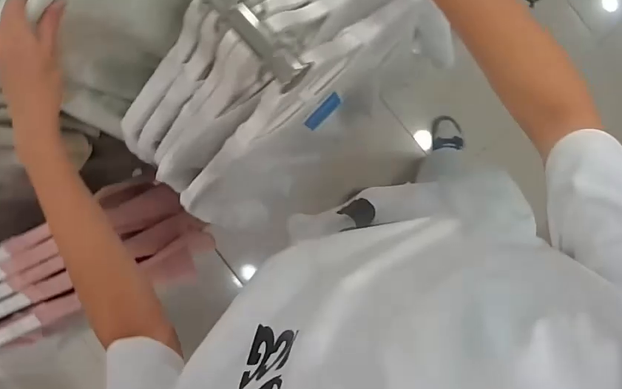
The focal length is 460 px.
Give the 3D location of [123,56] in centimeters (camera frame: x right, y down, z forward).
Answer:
(-25.6, -17.6, 55.9)

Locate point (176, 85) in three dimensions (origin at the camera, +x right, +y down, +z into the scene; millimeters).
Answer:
(-165, -127, 528)

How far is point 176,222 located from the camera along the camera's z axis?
87.4cm

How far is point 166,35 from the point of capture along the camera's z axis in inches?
22.90

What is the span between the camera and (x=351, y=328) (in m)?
0.31

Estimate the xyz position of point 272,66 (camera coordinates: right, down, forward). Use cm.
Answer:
(-3.1, -9.8, 34.2)

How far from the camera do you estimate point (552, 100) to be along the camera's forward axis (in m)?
0.36

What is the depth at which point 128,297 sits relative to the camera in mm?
422

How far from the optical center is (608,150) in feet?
0.95

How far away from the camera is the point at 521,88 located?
36.7 cm

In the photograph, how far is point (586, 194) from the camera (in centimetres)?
27.4

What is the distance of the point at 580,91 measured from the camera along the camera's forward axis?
1.141 ft
